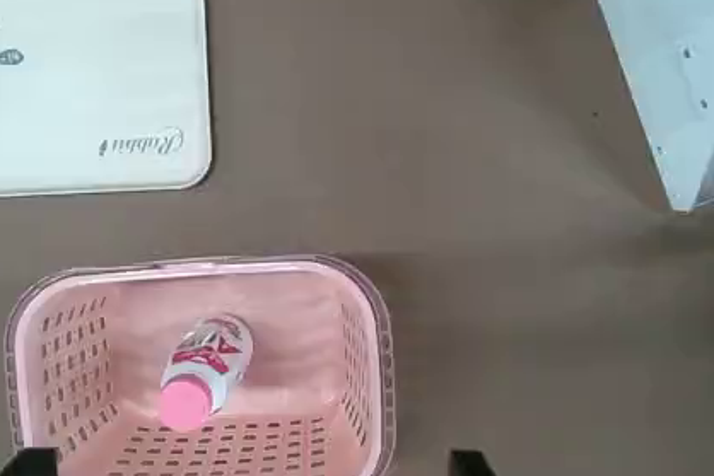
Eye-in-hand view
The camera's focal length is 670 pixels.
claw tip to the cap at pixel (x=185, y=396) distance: 33.4 cm.
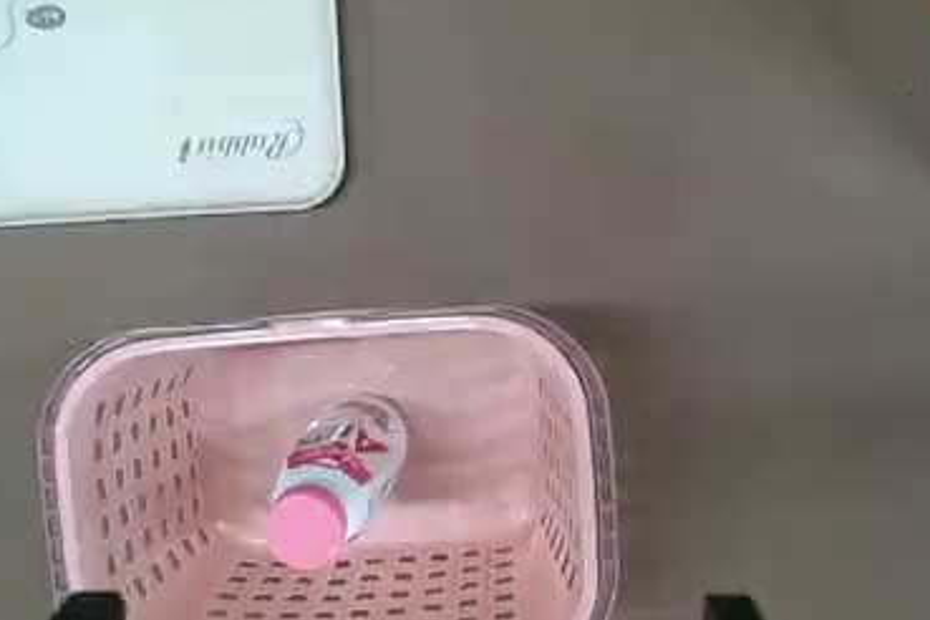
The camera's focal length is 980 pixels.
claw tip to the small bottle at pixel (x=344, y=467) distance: 36.1 cm.
